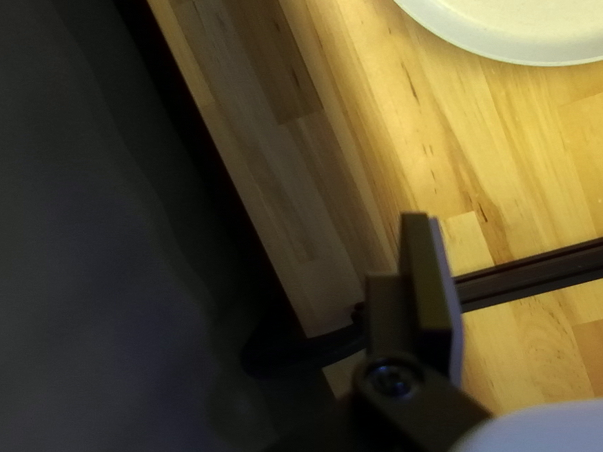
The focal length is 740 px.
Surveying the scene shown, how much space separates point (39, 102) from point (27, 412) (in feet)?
0.718

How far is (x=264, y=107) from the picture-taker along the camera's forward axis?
501mm

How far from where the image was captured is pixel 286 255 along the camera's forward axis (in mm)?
541

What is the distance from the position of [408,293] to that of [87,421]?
37.0 centimetres

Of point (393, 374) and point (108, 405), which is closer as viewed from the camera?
point (393, 374)

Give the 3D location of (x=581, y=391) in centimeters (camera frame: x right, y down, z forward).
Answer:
(20.3, 12.0, 52.1)

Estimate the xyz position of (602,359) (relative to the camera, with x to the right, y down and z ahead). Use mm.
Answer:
(213, 94, 508)

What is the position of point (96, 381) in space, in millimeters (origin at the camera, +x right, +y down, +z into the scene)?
(-128, 97, 466)

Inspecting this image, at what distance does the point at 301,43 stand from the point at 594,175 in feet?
0.674

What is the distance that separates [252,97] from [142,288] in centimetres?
15.9

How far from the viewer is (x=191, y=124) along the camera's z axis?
53.8cm

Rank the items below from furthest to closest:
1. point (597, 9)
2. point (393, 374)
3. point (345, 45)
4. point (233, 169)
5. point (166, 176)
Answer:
point (166, 176) > point (233, 169) > point (345, 45) > point (597, 9) > point (393, 374)

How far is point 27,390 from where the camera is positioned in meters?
0.420

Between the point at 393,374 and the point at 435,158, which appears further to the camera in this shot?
the point at 435,158

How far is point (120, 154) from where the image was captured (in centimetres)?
57.6

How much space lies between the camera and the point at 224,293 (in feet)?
2.045

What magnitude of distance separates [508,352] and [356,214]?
0.492 ft

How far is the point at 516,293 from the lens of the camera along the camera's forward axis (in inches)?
19.48

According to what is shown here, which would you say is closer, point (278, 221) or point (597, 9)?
point (597, 9)

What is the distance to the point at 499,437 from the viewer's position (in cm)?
7.5

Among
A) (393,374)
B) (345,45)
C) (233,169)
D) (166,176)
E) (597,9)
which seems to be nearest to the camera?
(393,374)

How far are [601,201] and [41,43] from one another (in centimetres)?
40.6

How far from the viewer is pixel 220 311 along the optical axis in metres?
0.607
